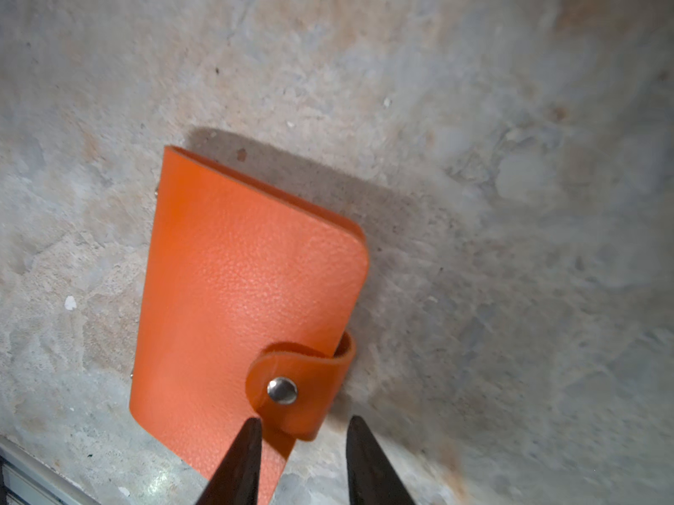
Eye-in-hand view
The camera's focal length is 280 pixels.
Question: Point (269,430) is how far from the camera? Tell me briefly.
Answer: From the lens, point (269,430) is about 90 millimeters away.

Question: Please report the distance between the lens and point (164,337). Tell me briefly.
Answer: From the lens, point (164,337) is about 95 millimeters away.

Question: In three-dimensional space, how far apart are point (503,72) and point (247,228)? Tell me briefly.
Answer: The distance of point (503,72) from point (247,228) is about 74 millimeters.

